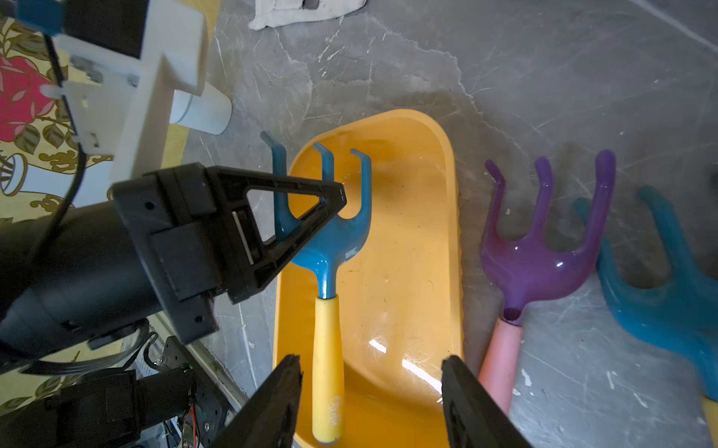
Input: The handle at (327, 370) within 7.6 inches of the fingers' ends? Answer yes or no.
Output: yes
